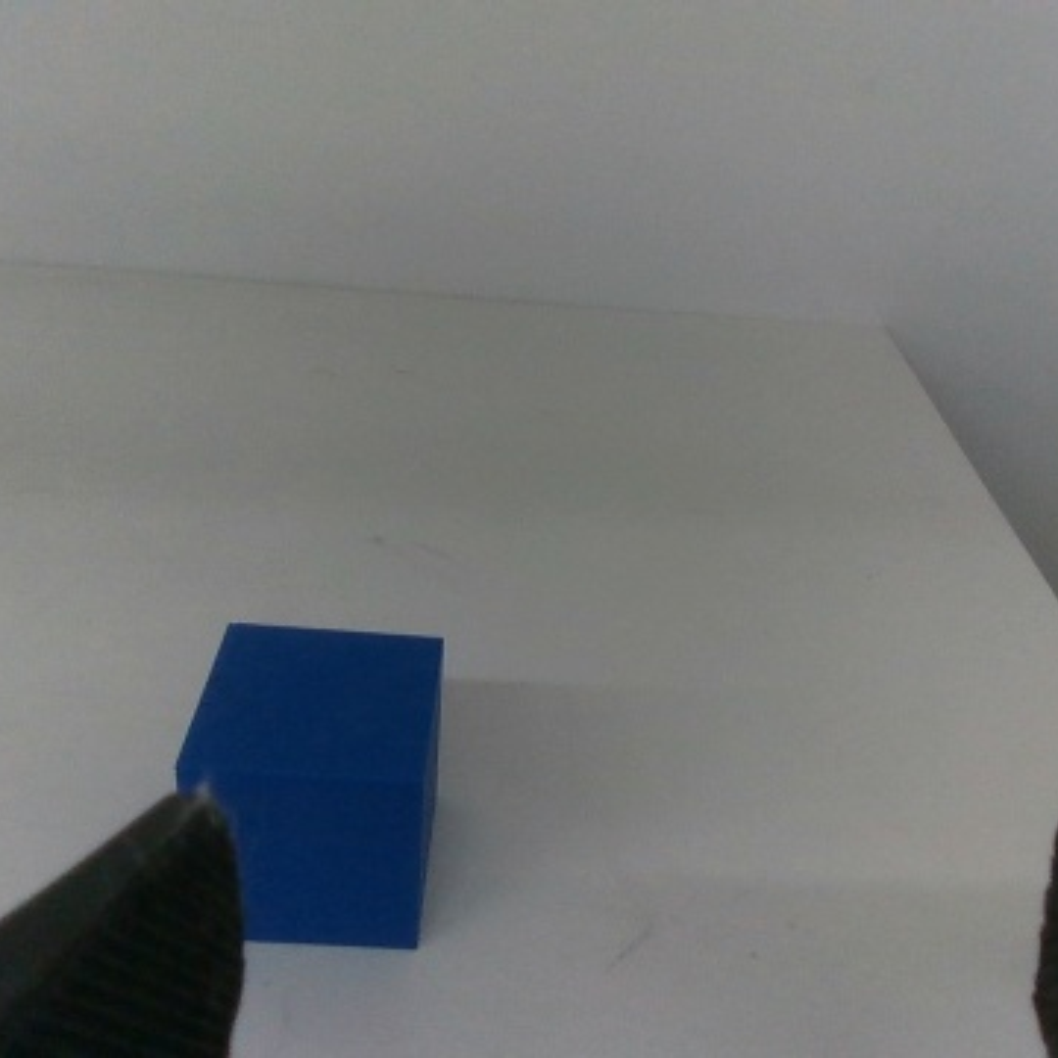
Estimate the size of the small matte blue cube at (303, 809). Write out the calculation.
Real size ≈ 6.9 cm
Edge pixels: (295, 942), (316, 631)
Size in pixels = √((316 − 295)² + (942 − 631)²) = 312 px
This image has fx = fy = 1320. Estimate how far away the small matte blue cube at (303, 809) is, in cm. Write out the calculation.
Distance from the camera = focal length × real size / size in pixels = 1320 × 6.9 / 312 = 29.2 cm
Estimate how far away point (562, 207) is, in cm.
62.9
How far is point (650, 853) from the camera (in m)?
0.330
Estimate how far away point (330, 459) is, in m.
0.495
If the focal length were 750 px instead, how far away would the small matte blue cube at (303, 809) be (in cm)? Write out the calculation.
Distance from the camera = focal length × real size / size in pixels = 750 × 6.9 / 312 = 16.6 cm
